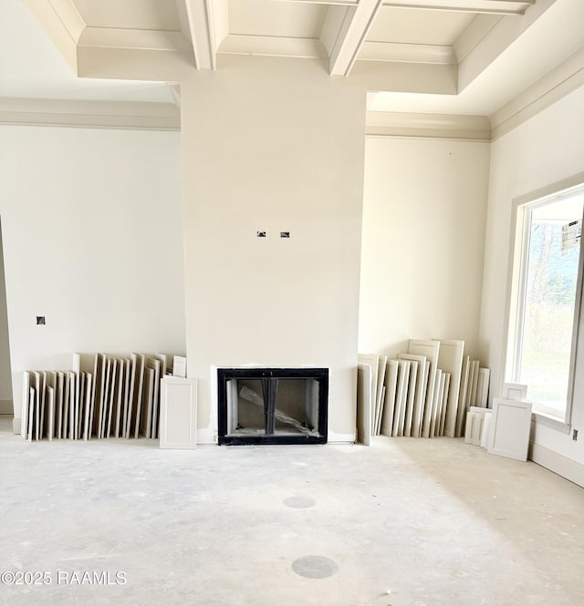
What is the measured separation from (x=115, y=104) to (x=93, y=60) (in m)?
0.53

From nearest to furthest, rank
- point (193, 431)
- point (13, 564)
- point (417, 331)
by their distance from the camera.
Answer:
1. point (13, 564)
2. point (193, 431)
3. point (417, 331)

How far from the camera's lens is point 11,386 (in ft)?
15.5

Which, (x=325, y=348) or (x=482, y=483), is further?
(x=325, y=348)

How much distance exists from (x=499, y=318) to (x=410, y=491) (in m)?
2.06

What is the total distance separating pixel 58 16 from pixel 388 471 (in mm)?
4184

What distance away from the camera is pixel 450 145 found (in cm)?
442

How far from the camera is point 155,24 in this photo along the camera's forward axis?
11.2 ft

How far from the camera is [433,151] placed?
174 inches

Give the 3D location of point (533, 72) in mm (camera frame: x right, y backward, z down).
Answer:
(1962, -3480, -1877)

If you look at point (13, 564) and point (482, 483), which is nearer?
point (13, 564)

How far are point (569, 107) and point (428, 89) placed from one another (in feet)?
3.75

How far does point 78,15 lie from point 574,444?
5003 millimetres

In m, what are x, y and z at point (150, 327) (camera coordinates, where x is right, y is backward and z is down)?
(-1.41, -4.26, 0.25)

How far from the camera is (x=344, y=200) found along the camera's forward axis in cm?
381

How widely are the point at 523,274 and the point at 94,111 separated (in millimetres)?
4335

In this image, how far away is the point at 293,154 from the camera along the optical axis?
3750mm

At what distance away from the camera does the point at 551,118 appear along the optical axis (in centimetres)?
350

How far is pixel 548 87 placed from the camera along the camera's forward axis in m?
3.50

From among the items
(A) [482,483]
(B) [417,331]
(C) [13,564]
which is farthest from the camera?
(B) [417,331]

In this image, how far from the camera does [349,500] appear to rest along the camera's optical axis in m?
2.83

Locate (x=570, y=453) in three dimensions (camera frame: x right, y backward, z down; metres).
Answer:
(2.10, -3.22, 1.13)
